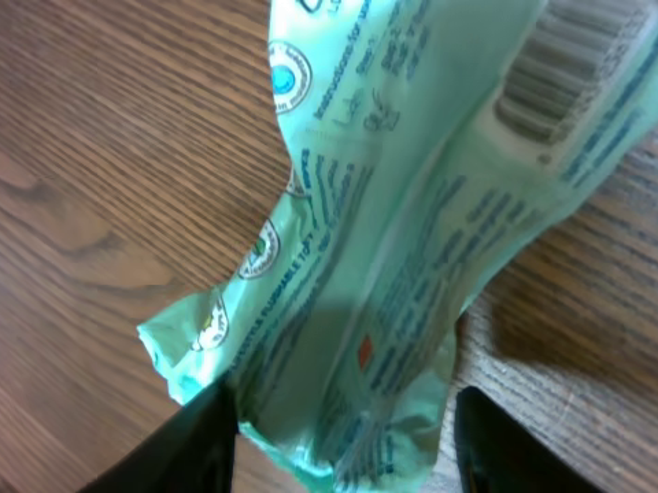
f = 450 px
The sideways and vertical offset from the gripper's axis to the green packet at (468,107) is 19 mm to the right and 61 mm up.
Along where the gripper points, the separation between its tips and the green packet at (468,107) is 8 mm.
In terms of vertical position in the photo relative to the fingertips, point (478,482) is further down.
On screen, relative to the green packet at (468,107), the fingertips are lower.
